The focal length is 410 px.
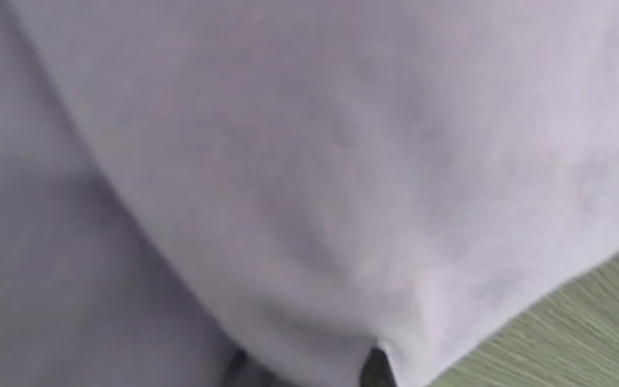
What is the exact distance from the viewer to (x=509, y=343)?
0.152 m

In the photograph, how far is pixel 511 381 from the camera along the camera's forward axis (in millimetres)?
162

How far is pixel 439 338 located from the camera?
5.10 inches

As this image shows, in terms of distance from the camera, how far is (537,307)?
0.152m

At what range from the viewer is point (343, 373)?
0.289ft

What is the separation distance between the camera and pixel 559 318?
0.161 m

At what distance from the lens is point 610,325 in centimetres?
18.1

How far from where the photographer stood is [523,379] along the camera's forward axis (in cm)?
16.5

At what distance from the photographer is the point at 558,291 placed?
15.4 cm
